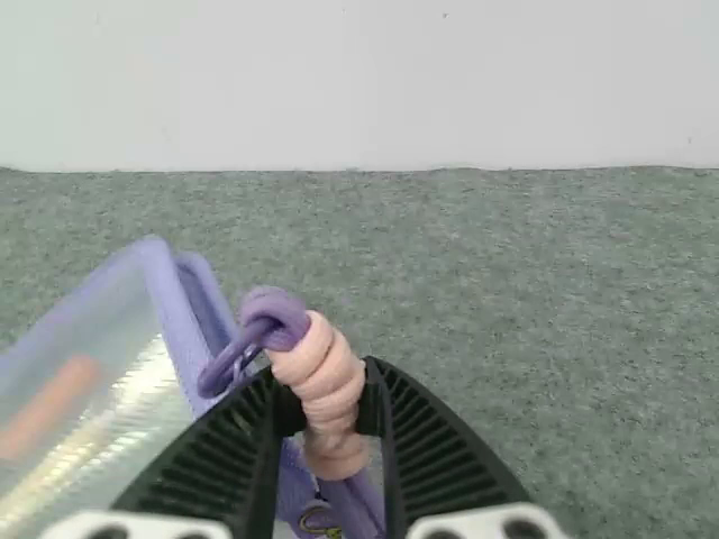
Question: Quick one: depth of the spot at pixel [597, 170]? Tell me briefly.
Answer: 469 millimeters from the camera.

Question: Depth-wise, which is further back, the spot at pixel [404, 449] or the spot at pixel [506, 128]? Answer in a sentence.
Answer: The spot at pixel [506, 128] is farther.

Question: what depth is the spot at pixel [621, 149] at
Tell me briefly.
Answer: Looks like 465 millimeters.

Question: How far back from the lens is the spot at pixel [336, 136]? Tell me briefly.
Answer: 453 millimeters.

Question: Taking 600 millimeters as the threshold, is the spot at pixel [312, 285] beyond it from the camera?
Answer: No

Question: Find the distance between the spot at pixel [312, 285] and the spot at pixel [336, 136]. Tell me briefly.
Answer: Somewhere around 173 millimeters.

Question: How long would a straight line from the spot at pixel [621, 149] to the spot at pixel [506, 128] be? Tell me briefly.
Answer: Somewhere around 111 millimeters.

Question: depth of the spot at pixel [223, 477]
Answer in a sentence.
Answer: Its depth is about 85 millimeters.

